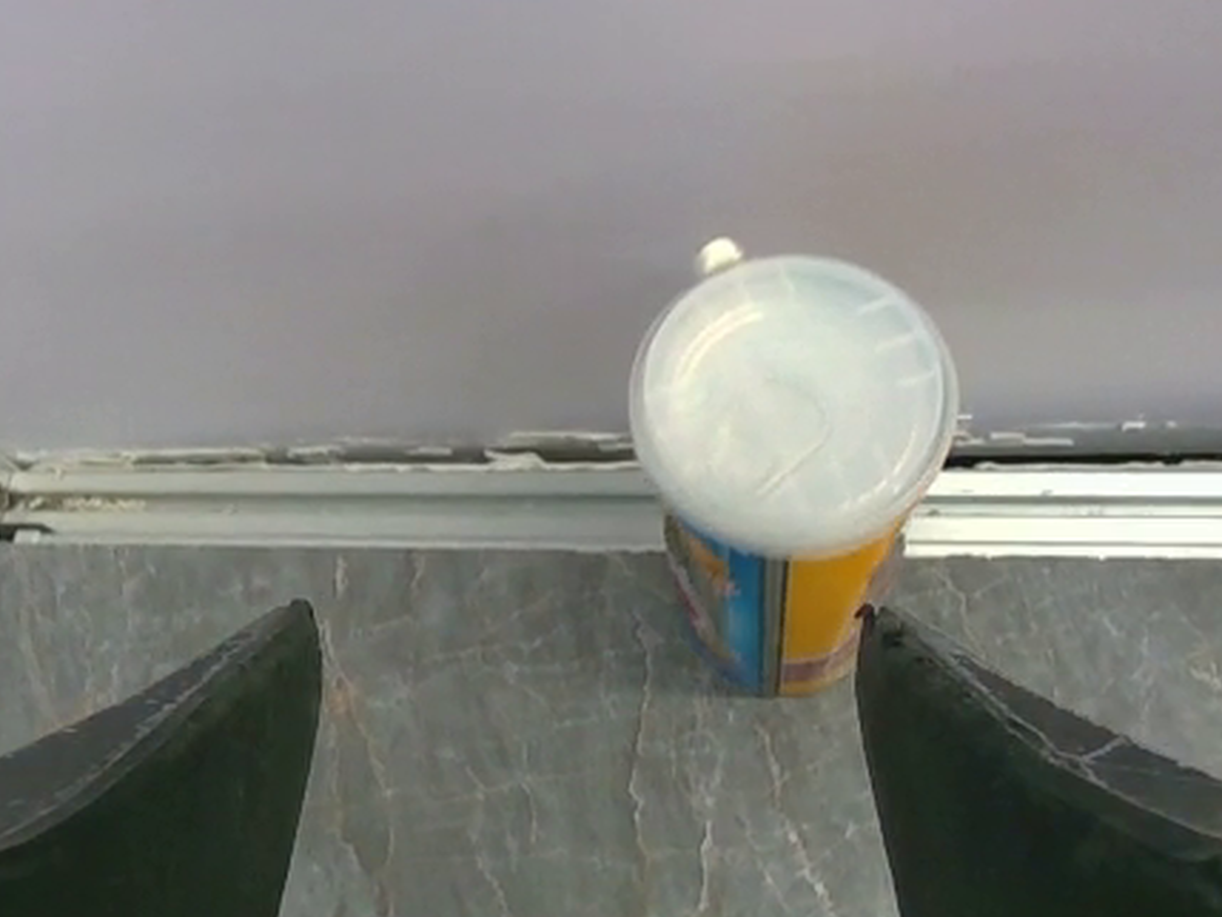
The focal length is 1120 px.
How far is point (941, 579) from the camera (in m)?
0.35
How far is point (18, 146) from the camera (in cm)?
27.9
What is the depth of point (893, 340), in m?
0.22
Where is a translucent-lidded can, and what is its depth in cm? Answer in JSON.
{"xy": [790, 388], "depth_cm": 22.4}
